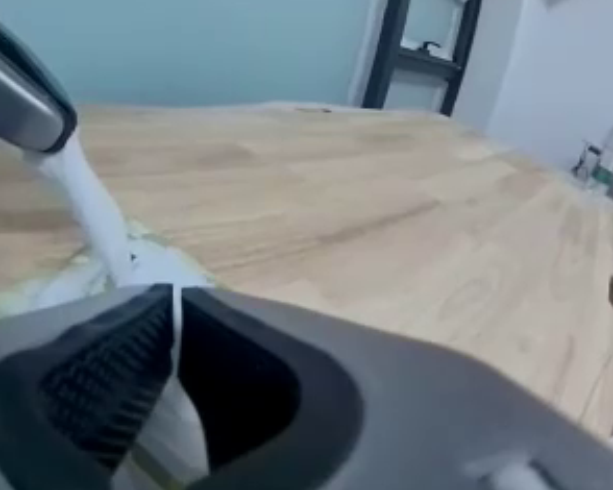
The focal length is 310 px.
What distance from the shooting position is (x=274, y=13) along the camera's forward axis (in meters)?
0.90

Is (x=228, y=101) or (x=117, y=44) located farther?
(x=228, y=101)

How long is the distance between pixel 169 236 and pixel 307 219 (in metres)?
0.15

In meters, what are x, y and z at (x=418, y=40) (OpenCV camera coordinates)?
(0.692, -1.027, 1.576)

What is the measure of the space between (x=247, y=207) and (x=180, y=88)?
75.9cm

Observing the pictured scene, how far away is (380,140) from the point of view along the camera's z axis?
674 mm

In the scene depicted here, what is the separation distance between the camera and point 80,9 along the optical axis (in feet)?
1.64

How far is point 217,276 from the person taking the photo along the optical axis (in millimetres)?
244

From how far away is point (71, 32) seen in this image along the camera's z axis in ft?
1.72

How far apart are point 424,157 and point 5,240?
2.282 feet

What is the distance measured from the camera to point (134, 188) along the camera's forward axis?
28.7 centimetres

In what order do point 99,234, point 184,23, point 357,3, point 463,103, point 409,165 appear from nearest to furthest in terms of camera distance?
point 99,234 → point 409,165 → point 184,23 → point 357,3 → point 463,103

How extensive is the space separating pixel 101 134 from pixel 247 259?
0.942 ft

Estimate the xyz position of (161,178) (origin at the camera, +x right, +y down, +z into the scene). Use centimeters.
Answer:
(-15.5, -6.8, 31.9)

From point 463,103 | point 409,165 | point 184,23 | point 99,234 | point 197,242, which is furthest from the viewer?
point 463,103

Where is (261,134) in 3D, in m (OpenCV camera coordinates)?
(-0.069, -0.184, 0.521)

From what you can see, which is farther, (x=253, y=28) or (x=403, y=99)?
(x=403, y=99)

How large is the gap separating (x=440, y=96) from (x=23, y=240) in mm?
2406

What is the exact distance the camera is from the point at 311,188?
40.9 cm

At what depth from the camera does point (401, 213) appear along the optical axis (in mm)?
424

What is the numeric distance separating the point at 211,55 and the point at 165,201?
0.80 meters

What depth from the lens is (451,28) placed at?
5.768 ft
